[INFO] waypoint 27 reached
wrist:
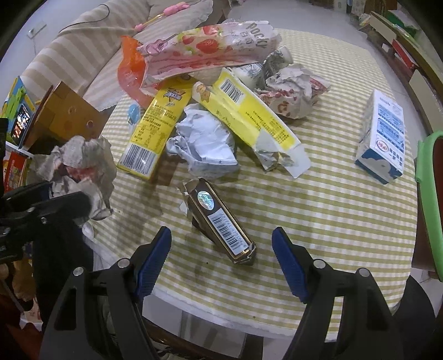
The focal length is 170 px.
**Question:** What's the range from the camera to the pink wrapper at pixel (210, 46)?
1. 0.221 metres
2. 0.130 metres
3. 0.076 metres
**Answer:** 2.

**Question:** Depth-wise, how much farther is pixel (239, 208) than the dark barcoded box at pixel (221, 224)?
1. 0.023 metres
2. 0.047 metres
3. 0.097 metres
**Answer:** 2.

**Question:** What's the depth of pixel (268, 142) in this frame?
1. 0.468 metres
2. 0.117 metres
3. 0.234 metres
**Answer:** 2.

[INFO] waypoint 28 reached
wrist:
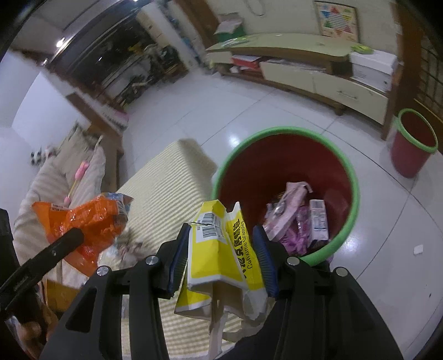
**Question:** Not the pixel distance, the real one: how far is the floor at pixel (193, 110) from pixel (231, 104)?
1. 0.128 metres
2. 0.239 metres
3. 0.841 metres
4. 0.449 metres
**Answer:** 4.

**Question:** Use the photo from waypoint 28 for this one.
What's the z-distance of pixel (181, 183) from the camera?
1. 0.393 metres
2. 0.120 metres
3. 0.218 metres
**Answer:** 1.

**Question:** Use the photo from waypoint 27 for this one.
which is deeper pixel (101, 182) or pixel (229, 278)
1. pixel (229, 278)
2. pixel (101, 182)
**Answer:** 1.

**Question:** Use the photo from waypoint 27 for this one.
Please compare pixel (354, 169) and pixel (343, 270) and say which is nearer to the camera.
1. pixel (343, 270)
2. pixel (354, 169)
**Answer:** 1.

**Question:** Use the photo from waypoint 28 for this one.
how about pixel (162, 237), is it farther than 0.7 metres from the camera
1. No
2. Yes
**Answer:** 1.

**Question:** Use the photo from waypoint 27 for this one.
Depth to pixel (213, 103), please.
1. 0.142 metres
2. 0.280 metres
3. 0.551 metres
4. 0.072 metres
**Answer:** 1.

